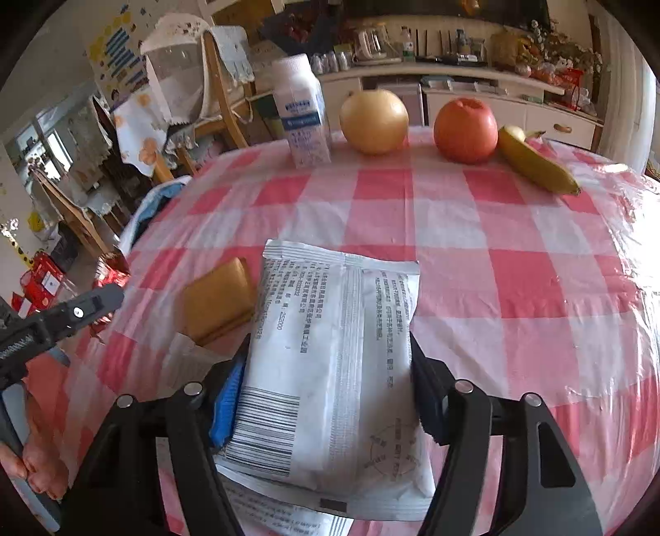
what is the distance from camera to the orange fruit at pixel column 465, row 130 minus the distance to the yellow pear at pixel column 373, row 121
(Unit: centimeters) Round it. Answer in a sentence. I'd say -3 centimeters.
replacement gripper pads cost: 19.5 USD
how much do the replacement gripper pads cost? 19.5 USD
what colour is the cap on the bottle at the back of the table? White
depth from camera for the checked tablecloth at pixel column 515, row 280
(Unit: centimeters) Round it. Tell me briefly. About 14 centimeters.
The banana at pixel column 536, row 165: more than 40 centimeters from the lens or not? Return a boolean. False
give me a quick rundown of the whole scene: A black gripper is at a table with a checked cloth, with a white printed packet between its jaws. A bottle, two round fruit-like items, a banana and a brownish-yellow block sit further back. Behind the table are a chair draped with cloth and a cluttered counter.
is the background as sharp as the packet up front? No, it's a bit softer
